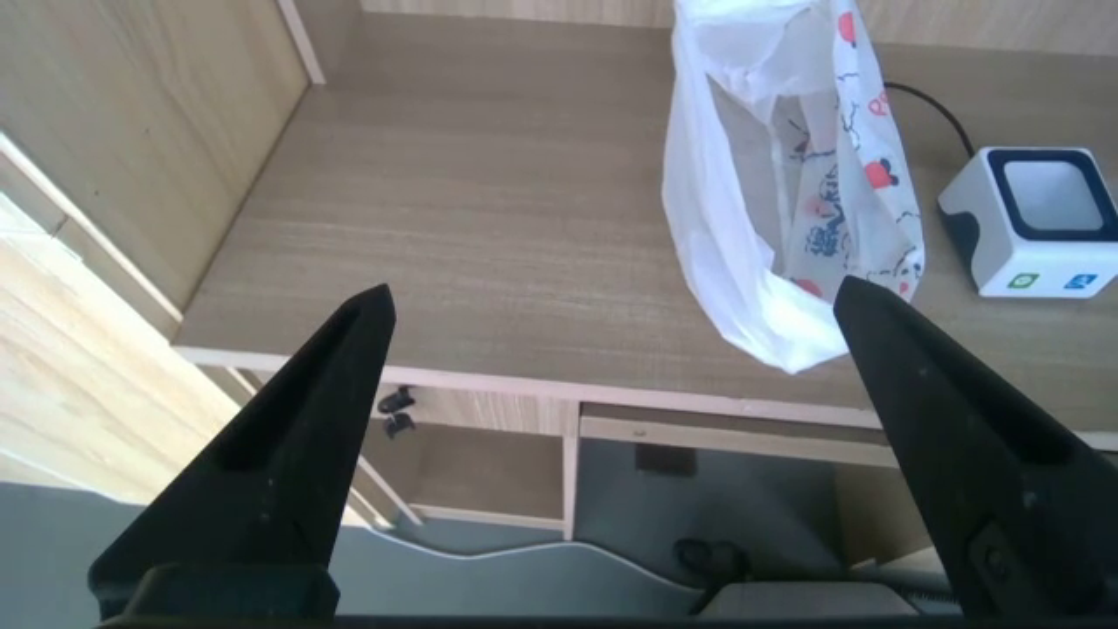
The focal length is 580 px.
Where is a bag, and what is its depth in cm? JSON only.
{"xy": [790, 175], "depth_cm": 54.1}
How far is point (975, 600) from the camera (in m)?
0.09
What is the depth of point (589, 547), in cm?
105.3
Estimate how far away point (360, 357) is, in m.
0.11
